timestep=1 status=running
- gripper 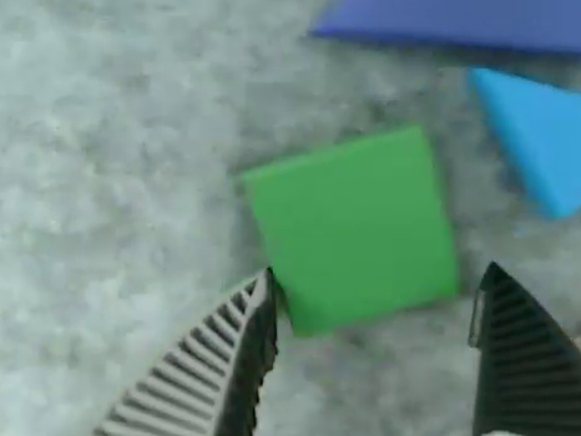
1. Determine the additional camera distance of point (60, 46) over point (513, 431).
0.03 m
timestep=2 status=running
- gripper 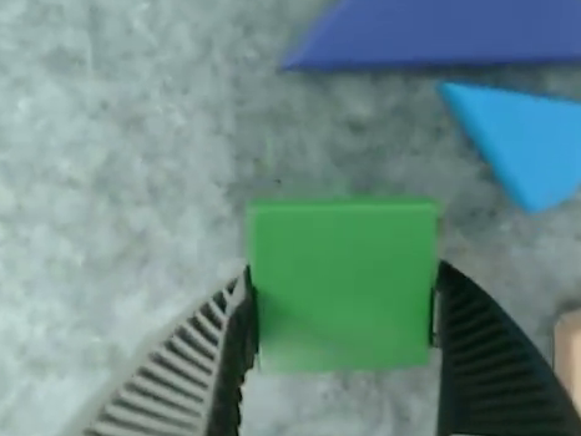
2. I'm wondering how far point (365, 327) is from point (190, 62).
0.07 m
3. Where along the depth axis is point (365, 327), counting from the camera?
0.12 m
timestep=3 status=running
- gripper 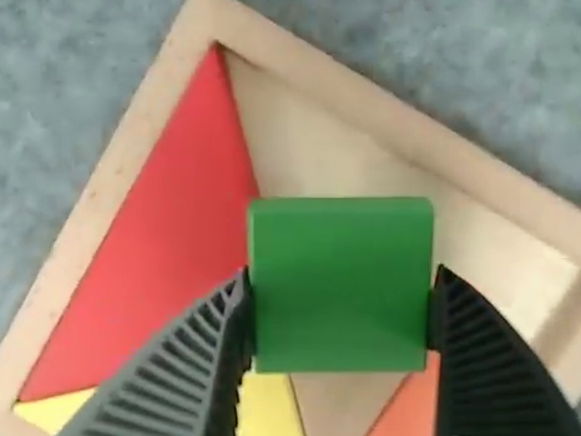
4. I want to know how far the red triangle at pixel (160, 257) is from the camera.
0.13 m
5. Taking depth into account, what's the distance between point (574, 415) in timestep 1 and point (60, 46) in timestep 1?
0.11 m
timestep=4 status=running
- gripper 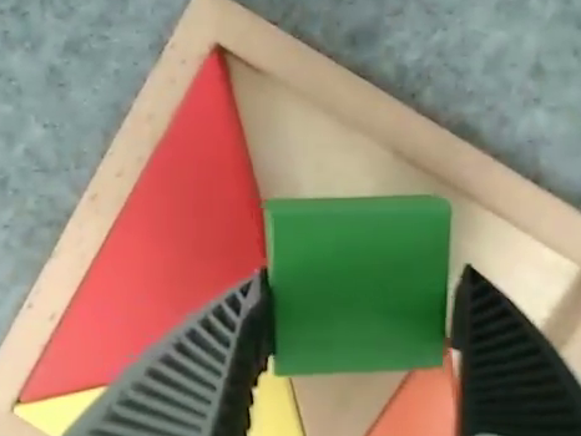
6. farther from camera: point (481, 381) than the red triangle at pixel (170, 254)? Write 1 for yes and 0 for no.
0
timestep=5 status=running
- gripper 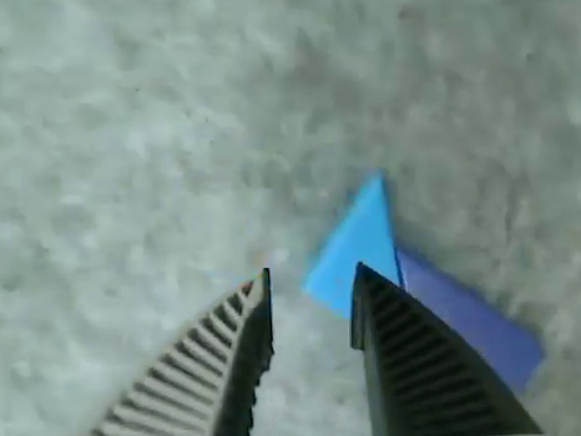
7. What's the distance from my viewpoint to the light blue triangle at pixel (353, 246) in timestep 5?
0.14 m
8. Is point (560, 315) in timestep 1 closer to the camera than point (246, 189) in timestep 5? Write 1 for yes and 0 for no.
1
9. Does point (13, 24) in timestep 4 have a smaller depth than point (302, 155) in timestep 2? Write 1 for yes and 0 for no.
0
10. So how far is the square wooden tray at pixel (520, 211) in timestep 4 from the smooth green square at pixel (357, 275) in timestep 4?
0.04 m
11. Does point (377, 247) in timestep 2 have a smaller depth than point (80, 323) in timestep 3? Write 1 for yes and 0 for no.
1
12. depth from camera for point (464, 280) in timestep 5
0.15 m
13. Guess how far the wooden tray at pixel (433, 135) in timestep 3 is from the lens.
0.12 m
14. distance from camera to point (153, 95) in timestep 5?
0.14 m
